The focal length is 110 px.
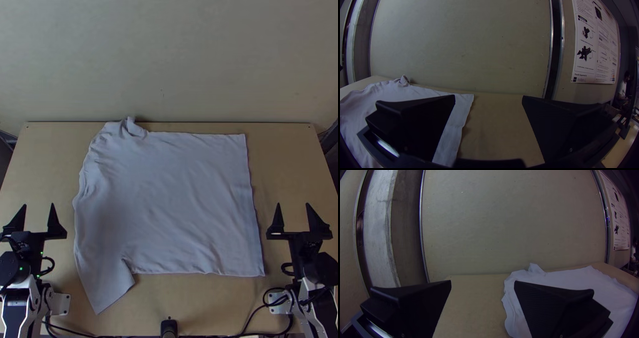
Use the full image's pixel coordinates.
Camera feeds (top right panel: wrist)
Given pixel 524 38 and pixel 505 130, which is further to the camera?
pixel 524 38

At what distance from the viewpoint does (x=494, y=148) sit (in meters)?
0.201

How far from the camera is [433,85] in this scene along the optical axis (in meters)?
0.572

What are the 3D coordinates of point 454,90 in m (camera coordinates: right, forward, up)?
(-0.180, 0.539, -0.104)

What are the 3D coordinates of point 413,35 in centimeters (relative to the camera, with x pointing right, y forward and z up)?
(-47.8, 52.3, 22.3)

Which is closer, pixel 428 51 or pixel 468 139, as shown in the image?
pixel 468 139

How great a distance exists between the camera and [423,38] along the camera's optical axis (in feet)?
1.739

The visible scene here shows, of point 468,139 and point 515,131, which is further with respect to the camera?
point 515,131

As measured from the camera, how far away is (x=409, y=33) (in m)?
0.520

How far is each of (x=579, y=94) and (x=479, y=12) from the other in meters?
0.930

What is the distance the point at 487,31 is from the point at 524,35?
0.208m

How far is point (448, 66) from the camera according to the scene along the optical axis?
1.836 ft

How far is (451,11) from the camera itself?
51.5cm

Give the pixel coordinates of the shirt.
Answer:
(386, 93)

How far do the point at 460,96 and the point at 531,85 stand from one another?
39.8 cm

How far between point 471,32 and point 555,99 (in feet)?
2.213

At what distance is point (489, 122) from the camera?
0.307 meters

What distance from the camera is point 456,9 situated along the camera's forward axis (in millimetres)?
514
